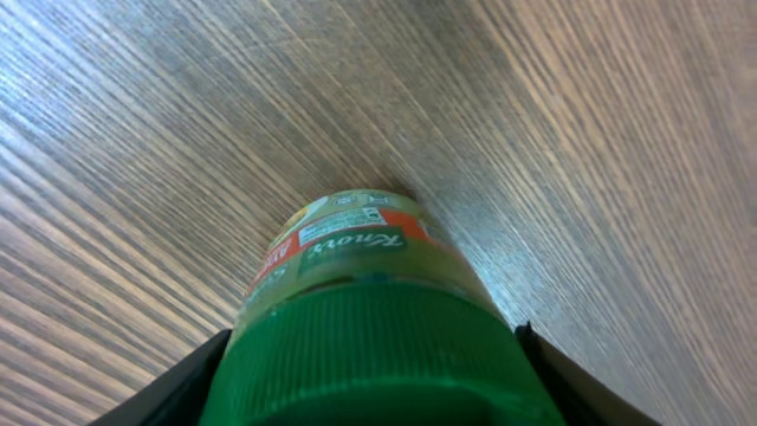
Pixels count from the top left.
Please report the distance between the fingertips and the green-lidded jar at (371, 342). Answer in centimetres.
3.8 centimetres
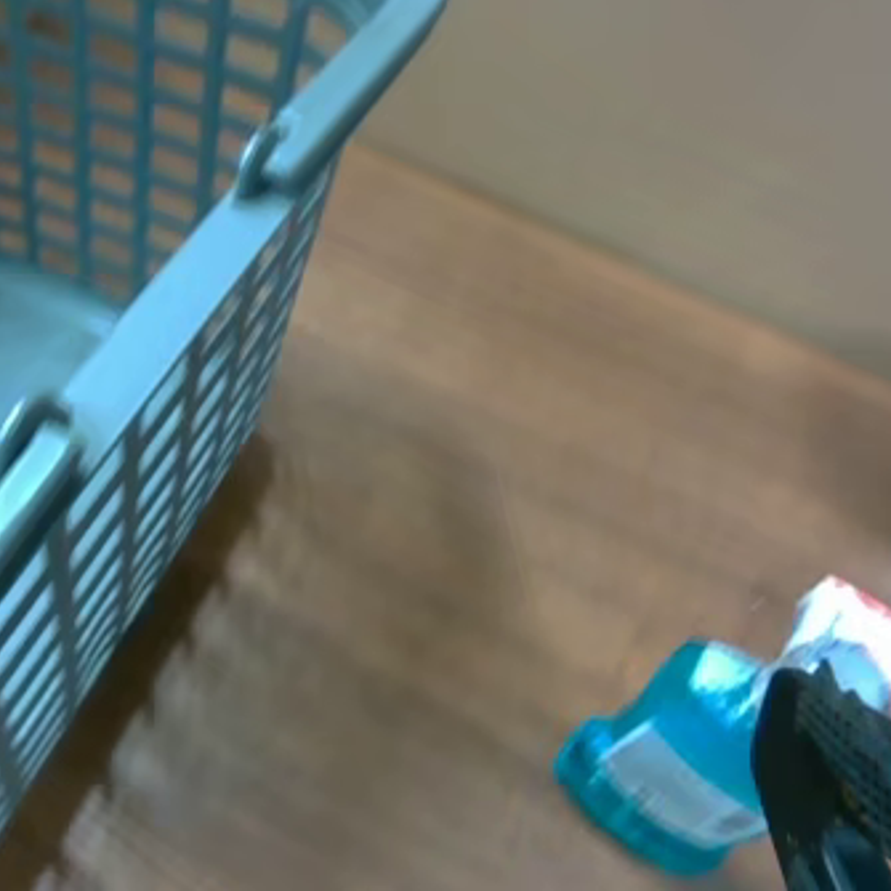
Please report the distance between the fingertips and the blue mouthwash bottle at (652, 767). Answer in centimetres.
30.6 centimetres
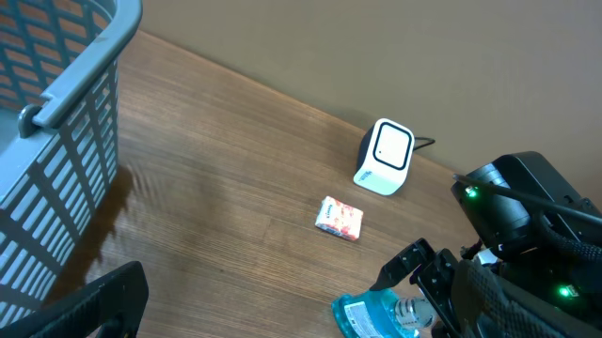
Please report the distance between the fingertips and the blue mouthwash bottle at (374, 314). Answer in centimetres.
31.4 centimetres
